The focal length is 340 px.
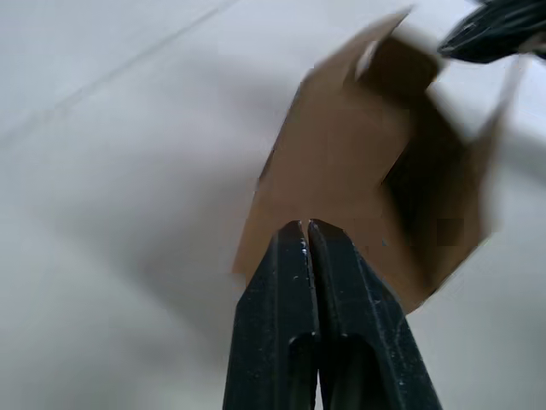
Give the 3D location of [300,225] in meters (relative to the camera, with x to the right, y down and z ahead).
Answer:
(0.007, 0.005, 0.084)

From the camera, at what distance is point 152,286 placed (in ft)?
0.446

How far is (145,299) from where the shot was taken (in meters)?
0.132

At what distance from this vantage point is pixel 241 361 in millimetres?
54

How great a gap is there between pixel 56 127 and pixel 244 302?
16.4cm

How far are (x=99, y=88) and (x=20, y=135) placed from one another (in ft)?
0.167

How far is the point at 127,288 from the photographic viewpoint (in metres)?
0.134

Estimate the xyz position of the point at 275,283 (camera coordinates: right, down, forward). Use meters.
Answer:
(0.001, 0.015, 0.064)

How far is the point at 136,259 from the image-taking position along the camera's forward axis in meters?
0.142

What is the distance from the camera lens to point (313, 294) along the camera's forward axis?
63mm

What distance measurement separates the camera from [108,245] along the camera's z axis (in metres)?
0.144

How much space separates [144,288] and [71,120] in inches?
4.15

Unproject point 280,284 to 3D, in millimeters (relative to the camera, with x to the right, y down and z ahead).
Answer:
(1, 15, 64)

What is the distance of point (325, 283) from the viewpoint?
0.213 ft

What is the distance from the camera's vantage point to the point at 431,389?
5.2 cm
